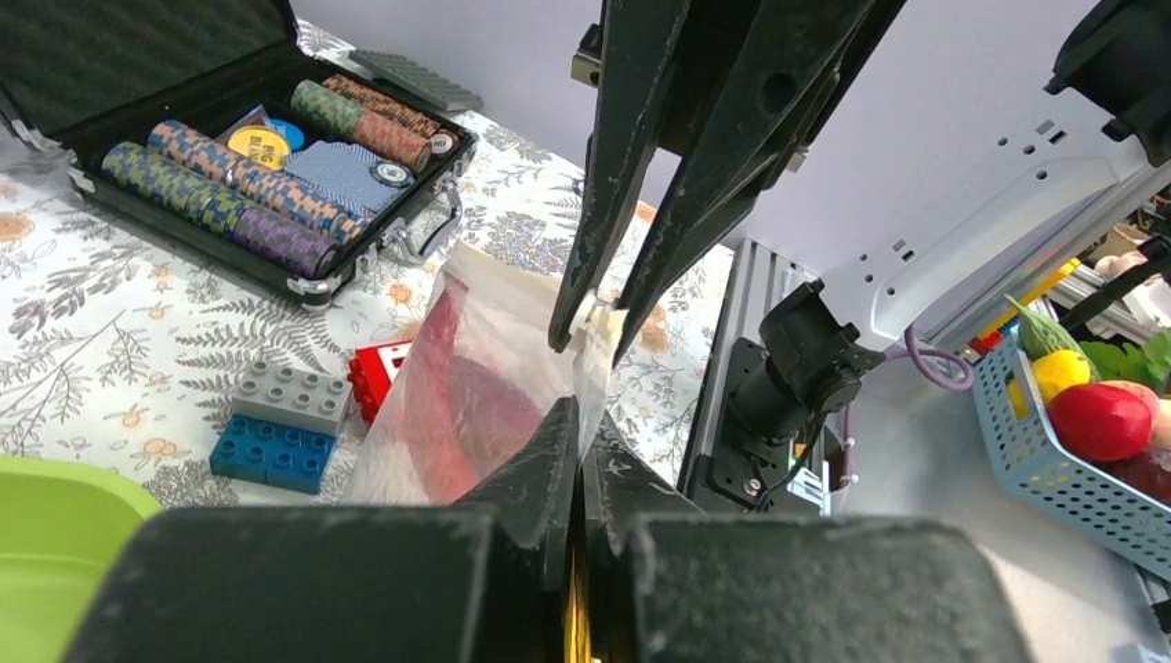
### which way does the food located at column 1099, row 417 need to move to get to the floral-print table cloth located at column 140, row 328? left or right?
left

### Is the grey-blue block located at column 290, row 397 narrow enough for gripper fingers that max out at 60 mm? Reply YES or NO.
YES

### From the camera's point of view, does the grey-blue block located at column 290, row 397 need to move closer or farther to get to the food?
farther

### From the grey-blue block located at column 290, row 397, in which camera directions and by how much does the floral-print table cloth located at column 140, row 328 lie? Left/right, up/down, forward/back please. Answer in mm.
122 to the left, 44 up and 35 forward

